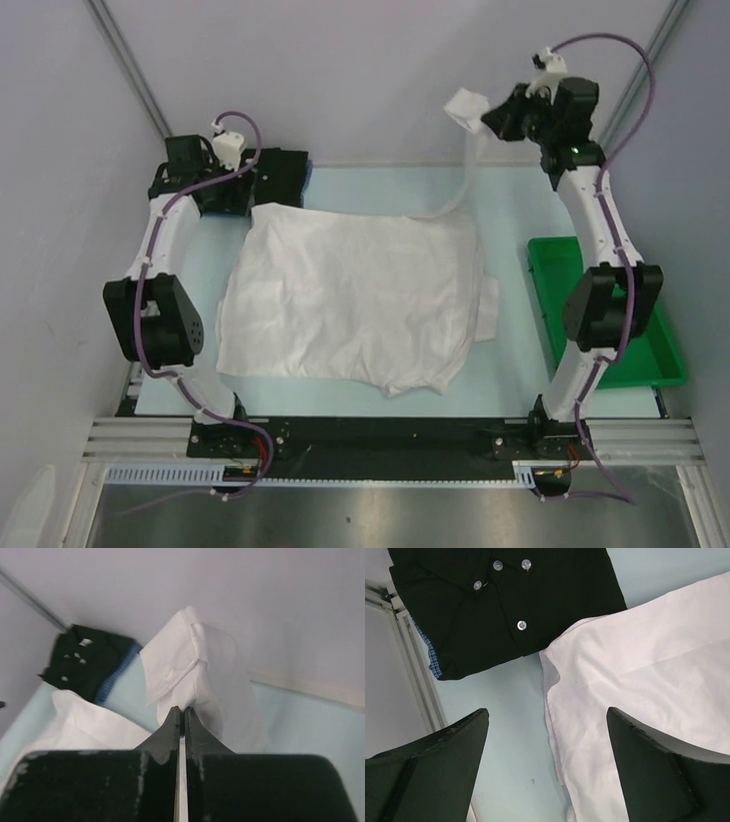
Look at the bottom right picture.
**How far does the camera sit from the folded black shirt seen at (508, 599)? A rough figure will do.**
around 28 centimetres

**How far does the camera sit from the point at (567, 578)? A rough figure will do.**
around 28 centimetres

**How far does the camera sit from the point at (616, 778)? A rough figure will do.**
around 32 centimetres

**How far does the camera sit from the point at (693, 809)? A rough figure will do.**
around 7 centimetres

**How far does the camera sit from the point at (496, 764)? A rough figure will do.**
around 35 centimetres

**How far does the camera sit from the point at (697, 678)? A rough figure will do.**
around 30 centimetres

